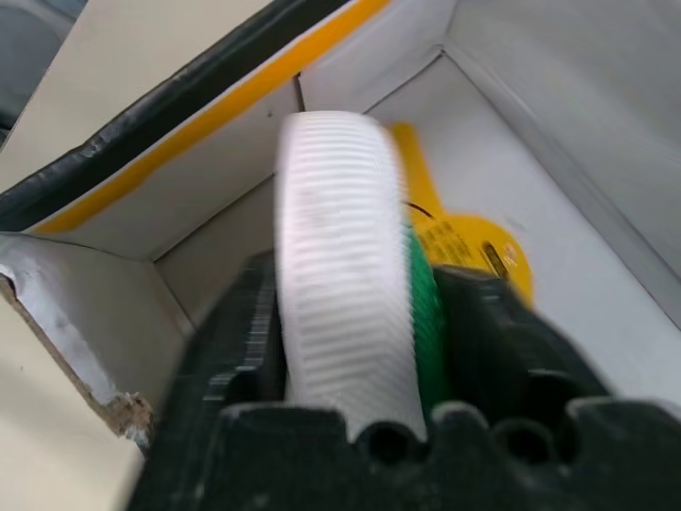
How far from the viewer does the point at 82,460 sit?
12.4 centimetres

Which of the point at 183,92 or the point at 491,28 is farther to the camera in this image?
the point at 491,28

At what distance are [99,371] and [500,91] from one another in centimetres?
14.3

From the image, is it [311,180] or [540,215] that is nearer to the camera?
[311,180]

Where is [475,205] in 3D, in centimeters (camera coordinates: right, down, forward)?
(4.7, -1.6, 14.0)

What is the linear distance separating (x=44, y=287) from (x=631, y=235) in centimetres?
15.7

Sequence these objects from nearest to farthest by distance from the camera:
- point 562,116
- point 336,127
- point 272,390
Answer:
point 272,390, point 336,127, point 562,116

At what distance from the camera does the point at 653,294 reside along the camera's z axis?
13.3 cm

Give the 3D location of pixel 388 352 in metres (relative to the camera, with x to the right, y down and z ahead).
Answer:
(0.009, 0.016, 0.070)

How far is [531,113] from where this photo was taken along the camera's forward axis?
139mm

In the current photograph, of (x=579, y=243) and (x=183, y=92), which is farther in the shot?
(x=579, y=243)

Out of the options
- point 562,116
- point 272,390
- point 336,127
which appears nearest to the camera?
point 272,390

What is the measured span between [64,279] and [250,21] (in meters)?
0.064

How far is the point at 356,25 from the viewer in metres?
0.098

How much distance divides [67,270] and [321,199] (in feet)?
0.187

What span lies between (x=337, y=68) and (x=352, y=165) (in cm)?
4.4

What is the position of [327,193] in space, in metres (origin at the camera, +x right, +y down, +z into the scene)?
(-0.001, -0.011, 0.076)

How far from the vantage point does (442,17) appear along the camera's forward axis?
13.3cm

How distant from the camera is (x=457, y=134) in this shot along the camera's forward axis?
14.5 centimetres

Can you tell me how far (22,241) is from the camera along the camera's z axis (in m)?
0.081

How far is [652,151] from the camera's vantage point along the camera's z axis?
11.5 cm

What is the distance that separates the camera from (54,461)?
124mm

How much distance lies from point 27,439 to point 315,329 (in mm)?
113
